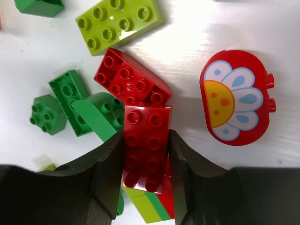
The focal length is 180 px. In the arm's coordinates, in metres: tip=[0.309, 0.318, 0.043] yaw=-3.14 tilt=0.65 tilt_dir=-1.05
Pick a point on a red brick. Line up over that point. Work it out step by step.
Red brick: at (145, 154)
Spot straight below the gripper: (146, 134)
Offset right in the picture ≈ 0.009 m
Offset up in the picture ≈ -0.004 m
Picture right, in the arm's axes = (cos(yaw), sin(yaw)) = (cos(-3.14), sin(-3.14)) = (-1.000, -0.002)
Picture up, in the arm's axes = (-sin(yaw), cos(yaw)) = (0.002, -1.000)
Move = offset right · picture right + offset up · picture up = 0.009 · (-1.000, -0.002) + (-0.004) · (0.002, -1.000) = (-0.009, 0.004) m
Goal = tip + move = (0.309, 0.318) + (-0.009, 0.004) = (0.300, 0.322) m
Distance to move = √((-0.009)² + 0.004²) = 0.010 m
Lined up before the move (within 0.02 m)? 0.010 < 0.02, so yes
